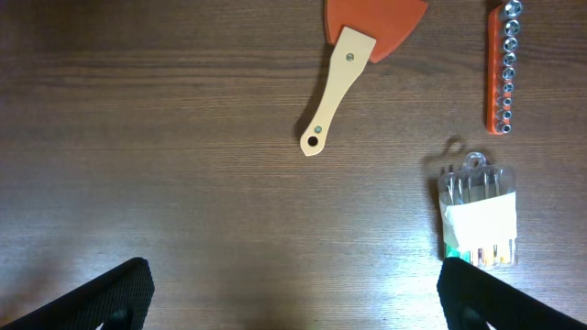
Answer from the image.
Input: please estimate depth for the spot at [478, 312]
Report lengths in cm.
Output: 7.5
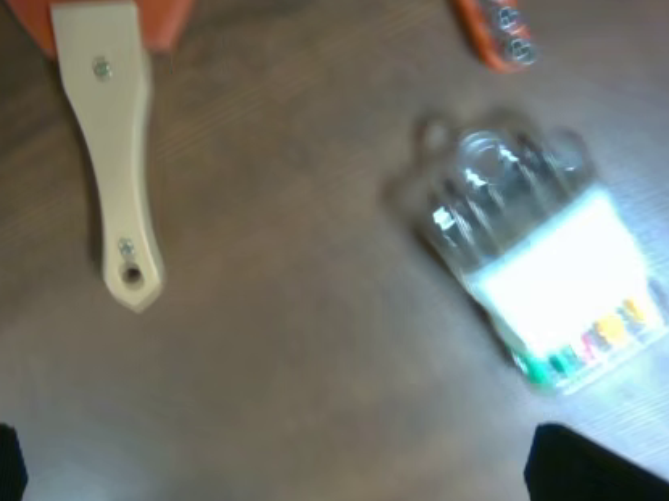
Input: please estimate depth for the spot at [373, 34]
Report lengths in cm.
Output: 22.6
